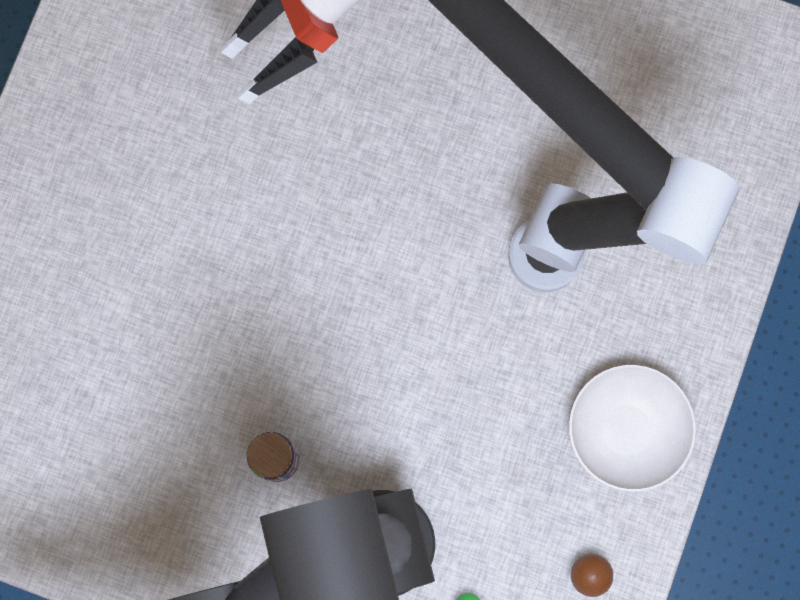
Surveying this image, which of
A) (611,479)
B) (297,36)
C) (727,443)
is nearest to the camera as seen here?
(297,36)

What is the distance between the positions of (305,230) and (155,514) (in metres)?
0.437

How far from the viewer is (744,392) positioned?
9.066 feet

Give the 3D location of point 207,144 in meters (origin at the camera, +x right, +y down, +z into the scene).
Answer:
(-0.269, -0.217, 2.073)

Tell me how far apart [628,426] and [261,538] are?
51.8cm

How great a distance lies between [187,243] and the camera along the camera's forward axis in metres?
2.052

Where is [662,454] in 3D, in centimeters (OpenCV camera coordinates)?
(35.3, 20.8, 199.8)

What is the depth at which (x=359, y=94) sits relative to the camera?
2085mm

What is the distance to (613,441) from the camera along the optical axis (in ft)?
6.596

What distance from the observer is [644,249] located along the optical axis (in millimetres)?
2054

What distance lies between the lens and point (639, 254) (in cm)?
205.3

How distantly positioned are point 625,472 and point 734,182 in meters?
0.596

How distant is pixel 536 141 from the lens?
2.077m

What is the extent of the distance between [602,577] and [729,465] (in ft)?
2.893

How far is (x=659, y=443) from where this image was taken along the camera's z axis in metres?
2.007

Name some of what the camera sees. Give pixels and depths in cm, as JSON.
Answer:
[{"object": "ball", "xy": [592, 575], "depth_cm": 193.2}, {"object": "jar", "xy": [273, 457], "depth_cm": 187.3}]

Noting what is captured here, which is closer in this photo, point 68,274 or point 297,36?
point 297,36

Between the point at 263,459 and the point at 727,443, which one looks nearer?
the point at 263,459
